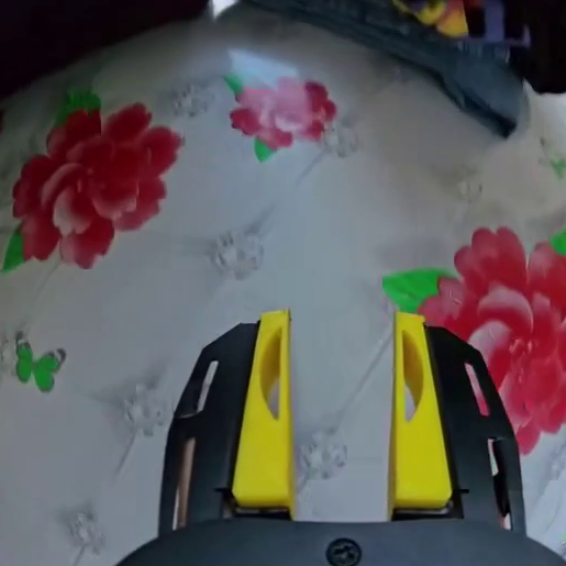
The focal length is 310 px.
- range to the surface at column 165, row 239: 19.4 cm
- the surface at column 368, row 503 range from camera: 16.5 cm
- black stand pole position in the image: No black stand pole visible
